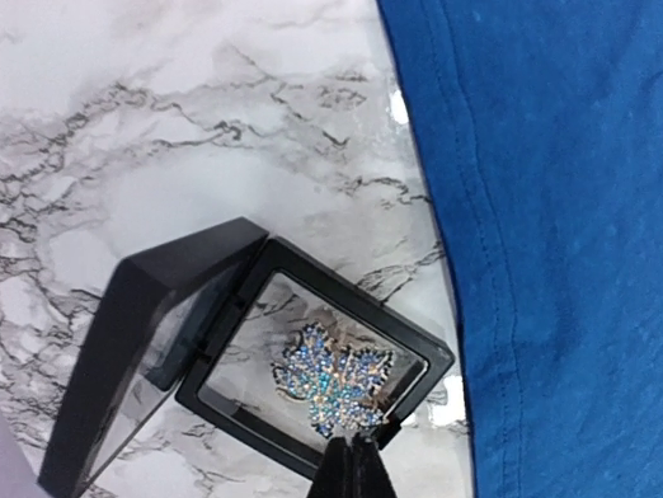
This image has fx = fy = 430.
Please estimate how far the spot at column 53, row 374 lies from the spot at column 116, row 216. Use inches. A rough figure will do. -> ~3 in
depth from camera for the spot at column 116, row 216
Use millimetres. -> ~137 mm
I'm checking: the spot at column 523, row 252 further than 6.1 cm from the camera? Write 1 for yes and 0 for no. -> 1
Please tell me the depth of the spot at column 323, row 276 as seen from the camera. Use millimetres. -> ~130 mm
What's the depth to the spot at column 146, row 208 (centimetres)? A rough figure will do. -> ~14 cm
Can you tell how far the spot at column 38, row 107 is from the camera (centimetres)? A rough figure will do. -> ~13 cm
